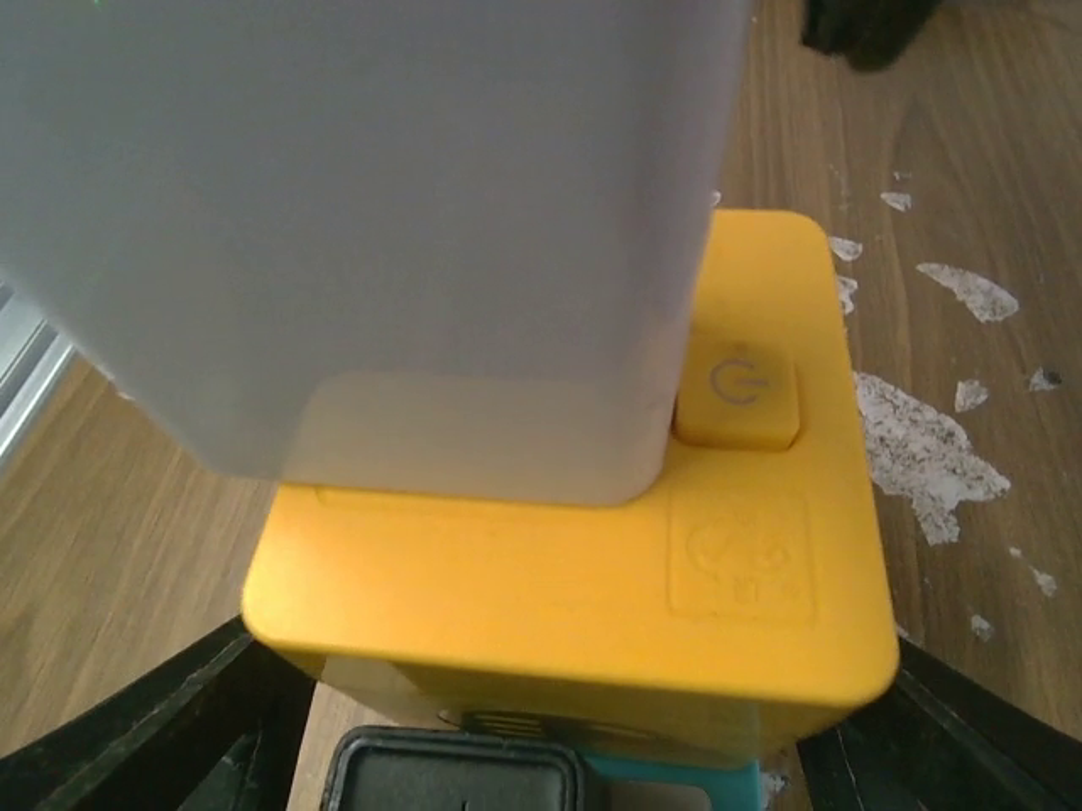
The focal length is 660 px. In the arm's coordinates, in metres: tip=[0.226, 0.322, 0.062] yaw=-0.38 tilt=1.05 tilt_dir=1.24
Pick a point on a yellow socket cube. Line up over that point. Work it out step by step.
Yellow socket cube: pixel (575, 576)
Going straight down, the gripper lands at: (547, 635)
Offset right in the image ≈ 0.006 m
Offset up in the image ≈ -0.004 m
Image right, in the arm's axes = (cos(yaw), sin(yaw)) = (cos(-0.38), sin(-0.38)) = (0.929, -0.371)
Image up, in the arm's axes = (-sin(yaw), cos(yaw)) = (0.371, 0.929)
Move = offset right × image right + offset up × image up = 0.006 × (0.929, -0.371) + (-0.004) × (0.371, 0.929) = (0.004, -0.006) m
Goal = tip + move = (0.226, 0.322) + (0.004, -0.006) = (0.230, 0.316) m
Distance to move = √(0.004² + (-0.006)²) = 0.007 m
Lined up before moving (within 0.02 m)? 0.007 < 0.02, so yes
